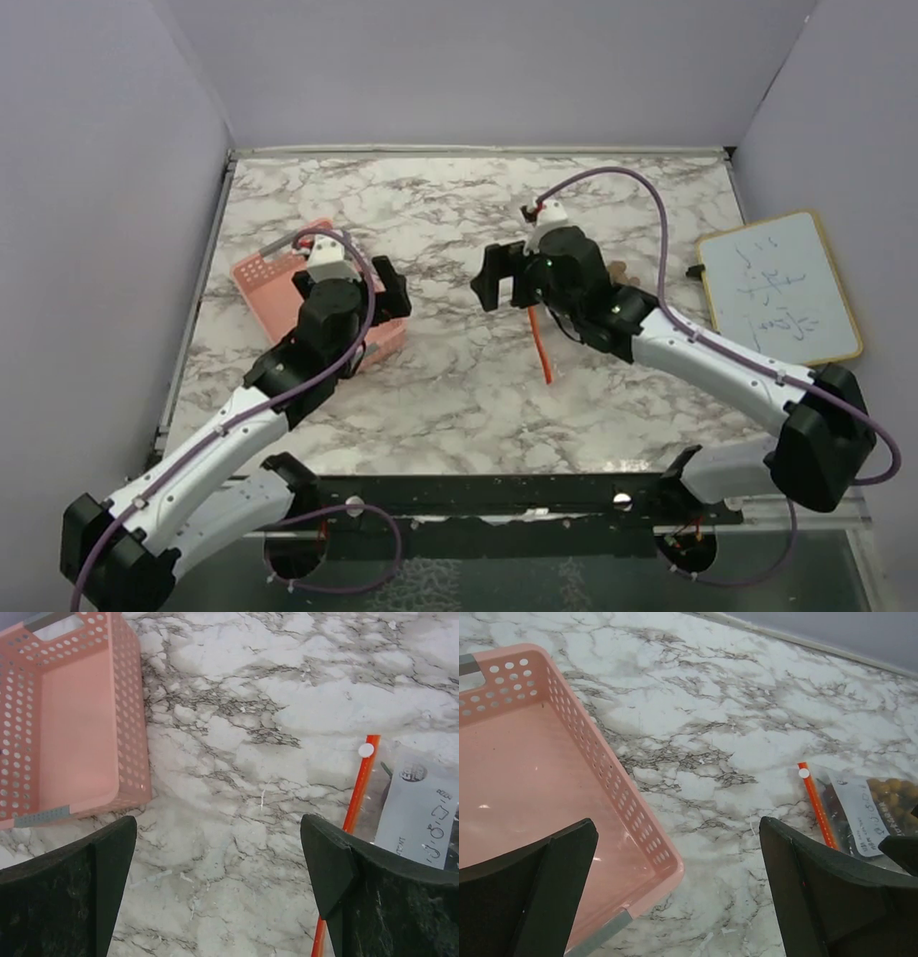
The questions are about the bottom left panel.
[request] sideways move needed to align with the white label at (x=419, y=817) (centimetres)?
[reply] Just about 17 cm right.
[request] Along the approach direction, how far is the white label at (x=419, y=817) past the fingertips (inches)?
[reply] 2 in ahead.
